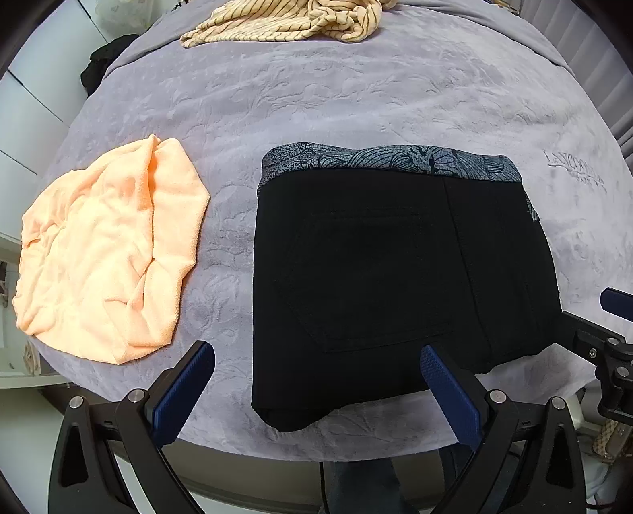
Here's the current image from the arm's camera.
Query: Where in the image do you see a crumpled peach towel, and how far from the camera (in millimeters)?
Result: (109,254), 238 millimeters
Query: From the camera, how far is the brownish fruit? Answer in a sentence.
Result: I don't see any brownish fruit in this image.
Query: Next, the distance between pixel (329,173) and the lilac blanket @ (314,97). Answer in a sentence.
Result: As the crow flies, pixel (329,173) to the lilac blanket @ (314,97) is 195 millimeters.
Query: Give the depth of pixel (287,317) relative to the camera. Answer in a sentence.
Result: The distance from the camera to pixel (287,317) comes out to 169 millimeters.
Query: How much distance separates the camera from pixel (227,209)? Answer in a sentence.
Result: From where the picture was taken, pixel (227,209) is about 259 millimeters away.
